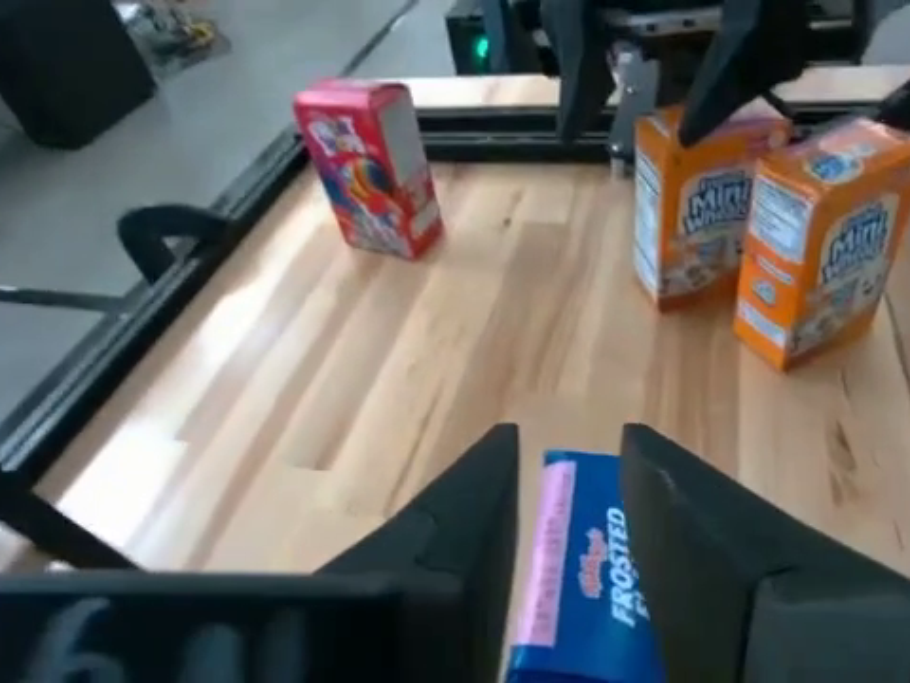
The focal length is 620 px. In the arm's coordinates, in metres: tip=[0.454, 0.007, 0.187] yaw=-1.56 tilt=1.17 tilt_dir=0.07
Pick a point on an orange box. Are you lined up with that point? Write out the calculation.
Orange box: at (840, 181)
Where the gripper would land if lowered straight down: (599, 617)
Offset right in the picture ~ 0.127 m
Offset up in the picture ~ 0.188 m
Picture right, in the arm's axes = (cos(yaw), sin(yaw)) = (cos(-1.56), sin(-1.56)) = (0.011, -1.000)
Picture up, in the arm's axes = (-sin(yaw), cos(yaw)) = (1.000, 0.011)
Move = offset right * picture right + offset up * picture up = 0.127 * (0.011, -1.000) + 0.188 * (1.000, 0.011) = (0.189, -0.125) m
New position = tip + move = (0.454, 0.007) + (0.189, -0.125) = (0.643, -0.118) m
Distance to move = sqrt(0.189**2 + (-0.125)**2) = 0.227 m
Lined up (within 0.02 m)? 0.227 >= 0.02, so no
